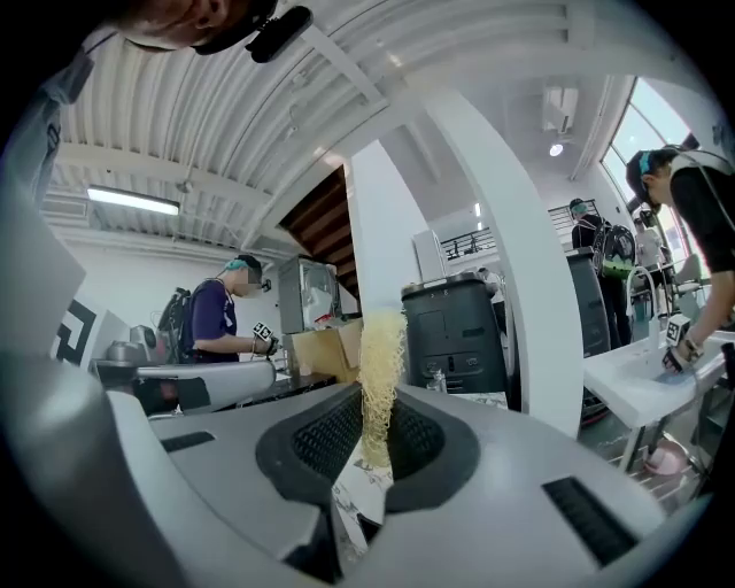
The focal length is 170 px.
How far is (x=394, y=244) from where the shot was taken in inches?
69.68

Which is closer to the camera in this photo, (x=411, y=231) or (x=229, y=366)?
(x=229, y=366)

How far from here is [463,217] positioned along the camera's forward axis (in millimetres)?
4707

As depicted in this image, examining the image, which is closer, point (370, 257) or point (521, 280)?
point (521, 280)

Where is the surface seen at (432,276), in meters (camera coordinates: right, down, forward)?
(0.781, -0.277, 2.181)

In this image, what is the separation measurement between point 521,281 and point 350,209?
1.339 metres

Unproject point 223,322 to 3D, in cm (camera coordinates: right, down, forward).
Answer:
(-77.3, 12.8, 73.3)

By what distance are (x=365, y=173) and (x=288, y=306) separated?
5.702 feet

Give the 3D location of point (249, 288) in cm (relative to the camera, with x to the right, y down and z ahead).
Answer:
(-85.3, -6.0, 105.9)

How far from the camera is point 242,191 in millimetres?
1708

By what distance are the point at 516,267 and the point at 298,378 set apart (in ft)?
4.373

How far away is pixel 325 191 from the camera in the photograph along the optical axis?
2.017m

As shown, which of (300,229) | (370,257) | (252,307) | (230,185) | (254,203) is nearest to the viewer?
(370,257)

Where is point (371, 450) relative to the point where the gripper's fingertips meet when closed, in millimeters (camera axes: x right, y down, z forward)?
(6, 48, -14)

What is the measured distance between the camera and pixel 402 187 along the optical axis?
9.580ft

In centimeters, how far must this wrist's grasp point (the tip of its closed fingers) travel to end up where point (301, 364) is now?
136.6

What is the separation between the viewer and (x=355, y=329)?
1153 millimetres

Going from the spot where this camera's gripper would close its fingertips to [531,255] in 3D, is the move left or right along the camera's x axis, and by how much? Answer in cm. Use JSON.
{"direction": "right", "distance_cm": 59.5}

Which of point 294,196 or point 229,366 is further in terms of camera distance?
point 294,196

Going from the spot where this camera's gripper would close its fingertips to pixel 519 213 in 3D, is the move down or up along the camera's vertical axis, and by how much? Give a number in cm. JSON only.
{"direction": "up", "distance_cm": 38.7}

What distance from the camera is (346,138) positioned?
1248mm

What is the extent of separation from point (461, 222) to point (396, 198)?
11.418 ft

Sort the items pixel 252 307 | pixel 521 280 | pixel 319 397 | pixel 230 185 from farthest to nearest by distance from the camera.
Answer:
pixel 252 307
pixel 230 185
pixel 521 280
pixel 319 397

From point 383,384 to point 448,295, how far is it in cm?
100.6

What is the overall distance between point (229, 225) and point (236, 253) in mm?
696

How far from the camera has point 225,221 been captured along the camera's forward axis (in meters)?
2.219

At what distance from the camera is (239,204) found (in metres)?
2.016
